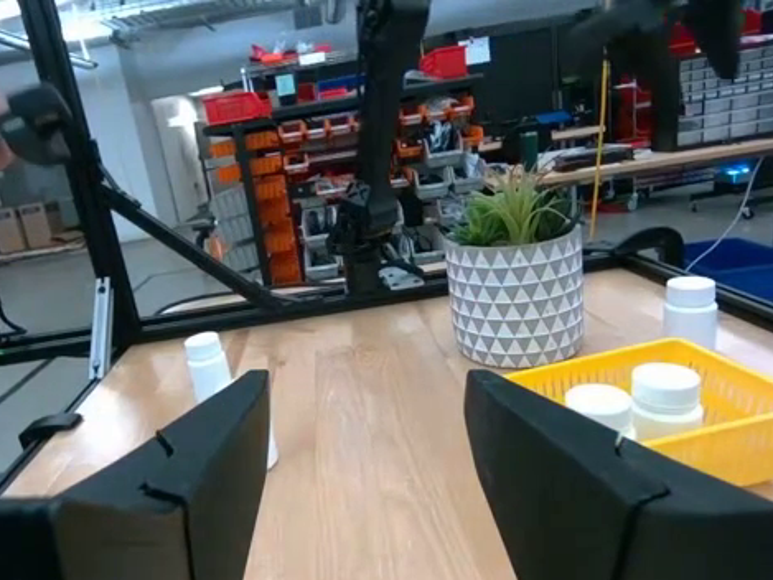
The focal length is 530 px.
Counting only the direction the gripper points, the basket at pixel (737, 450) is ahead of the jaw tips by 16.6 cm.
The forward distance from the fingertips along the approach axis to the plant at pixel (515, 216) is 40.1 cm.
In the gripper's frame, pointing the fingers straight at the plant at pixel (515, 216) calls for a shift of 17.5 cm to the right and 4.8 cm down.
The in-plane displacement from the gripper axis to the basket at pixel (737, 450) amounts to 23.9 cm to the right and 13.9 cm down.
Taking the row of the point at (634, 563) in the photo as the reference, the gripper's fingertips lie above it.
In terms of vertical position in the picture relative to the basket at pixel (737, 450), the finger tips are further up.
